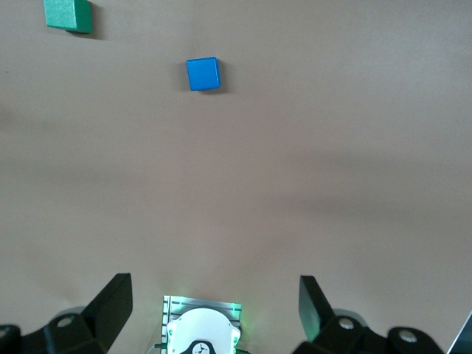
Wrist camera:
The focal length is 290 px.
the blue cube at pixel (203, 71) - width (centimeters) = 5.2
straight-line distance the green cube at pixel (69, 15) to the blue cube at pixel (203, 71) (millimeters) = 225
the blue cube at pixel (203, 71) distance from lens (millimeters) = 475
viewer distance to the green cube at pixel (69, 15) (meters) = 0.445
